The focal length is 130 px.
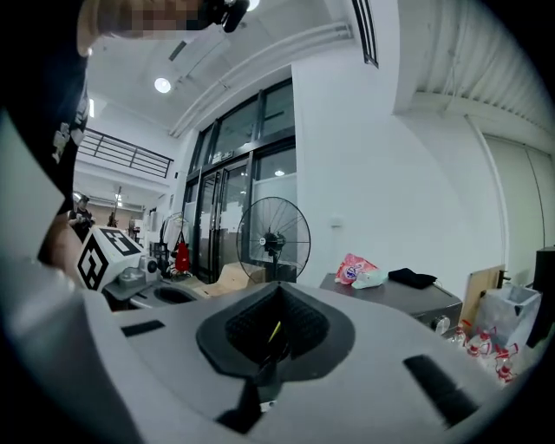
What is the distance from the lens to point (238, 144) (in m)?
2.621

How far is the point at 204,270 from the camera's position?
243.4 cm

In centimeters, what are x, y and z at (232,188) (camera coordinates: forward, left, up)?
(239.5, 86.8, 59.1)

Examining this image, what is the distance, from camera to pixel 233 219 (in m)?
2.230

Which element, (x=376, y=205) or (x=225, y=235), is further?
(x=225, y=235)

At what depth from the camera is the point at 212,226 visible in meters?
2.391

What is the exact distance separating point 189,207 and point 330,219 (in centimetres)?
339.5

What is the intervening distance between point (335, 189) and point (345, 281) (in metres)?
0.860

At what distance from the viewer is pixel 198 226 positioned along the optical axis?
2738mm

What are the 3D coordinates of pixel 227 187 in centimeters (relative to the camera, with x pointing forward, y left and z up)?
(247.6, 100.8, 63.3)

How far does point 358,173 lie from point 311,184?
0.473 metres

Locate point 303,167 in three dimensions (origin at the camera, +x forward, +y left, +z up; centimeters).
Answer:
(137.3, -28.3, 57.0)

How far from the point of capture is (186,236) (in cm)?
263.4

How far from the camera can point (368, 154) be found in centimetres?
104.4

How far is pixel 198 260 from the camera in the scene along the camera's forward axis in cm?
261.1

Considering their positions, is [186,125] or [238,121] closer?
[238,121]

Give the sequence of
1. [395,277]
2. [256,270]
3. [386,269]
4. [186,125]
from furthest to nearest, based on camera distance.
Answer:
[186,125]
[256,270]
[386,269]
[395,277]

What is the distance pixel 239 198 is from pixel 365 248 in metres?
2.014

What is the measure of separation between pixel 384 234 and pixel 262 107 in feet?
11.074

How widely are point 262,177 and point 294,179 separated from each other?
669 millimetres

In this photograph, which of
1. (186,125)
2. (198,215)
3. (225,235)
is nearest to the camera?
(225,235)

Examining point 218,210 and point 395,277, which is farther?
point 218,210

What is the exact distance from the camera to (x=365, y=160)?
105.8 cm
